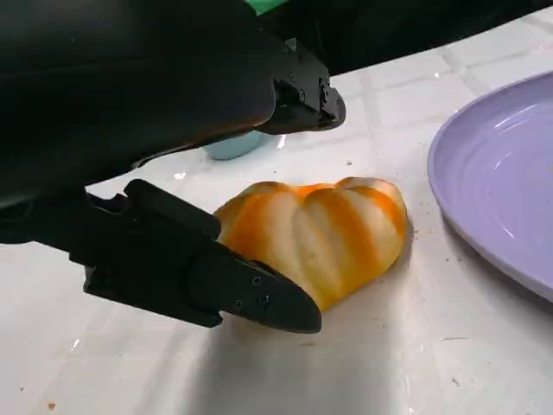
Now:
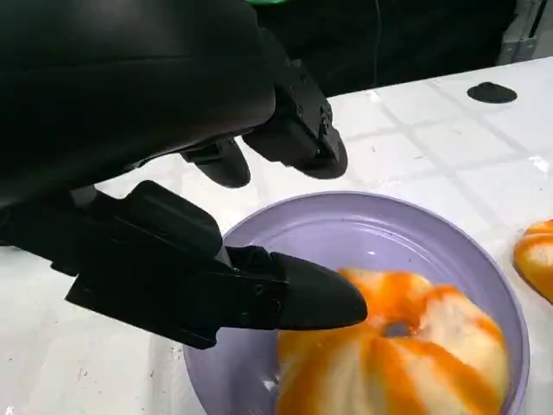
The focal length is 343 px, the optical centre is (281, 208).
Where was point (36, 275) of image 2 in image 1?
[238, 183]
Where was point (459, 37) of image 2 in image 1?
out of view
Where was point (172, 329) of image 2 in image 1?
on the gripper
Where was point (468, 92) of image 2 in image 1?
out of view
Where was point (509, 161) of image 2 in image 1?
out of view
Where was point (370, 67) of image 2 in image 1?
out of view
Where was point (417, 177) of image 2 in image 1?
out of view
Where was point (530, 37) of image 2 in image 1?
out of view
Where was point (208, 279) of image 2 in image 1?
on the gripper
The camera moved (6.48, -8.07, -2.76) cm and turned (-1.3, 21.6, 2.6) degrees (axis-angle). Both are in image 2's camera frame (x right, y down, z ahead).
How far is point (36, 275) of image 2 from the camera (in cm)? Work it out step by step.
Match in image 1: (238, 183)
Lens distortion: small
Corrected for the turn = (238, 183) rotated by (1.3, -21.6, -2.6) degrees = (91, 177)
Disparity in y = 177 - 275 = -98 px
Pixels from centre = 177 - 208 = -31 px
Depth = (focal length · move down - pixels from centre · move ahead) / disparity = (343 · (-8.07) - (-31) · (-2.76)) / (-98) = (-2768.01 - 85.56) / (-98) = -2853.57 / (-98) = 29.1 cm
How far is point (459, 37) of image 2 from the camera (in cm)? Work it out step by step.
Match in image 1: out of view, so can't triangulate
Estimated depth ≈ 60.2 cm
